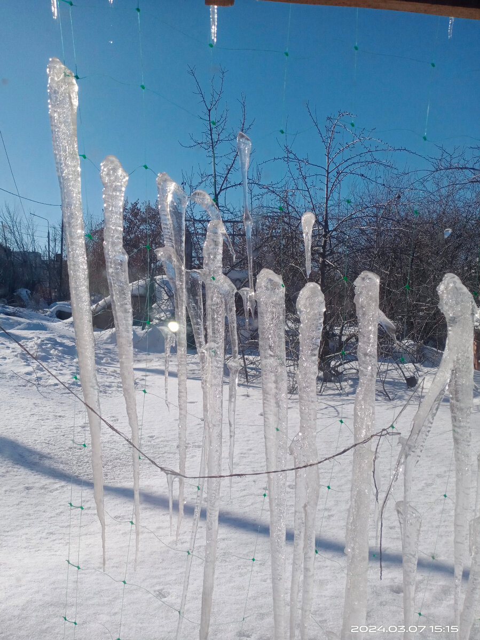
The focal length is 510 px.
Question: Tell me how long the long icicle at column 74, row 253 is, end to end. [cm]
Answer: 82.0

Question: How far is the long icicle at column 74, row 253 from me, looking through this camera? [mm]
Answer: 890

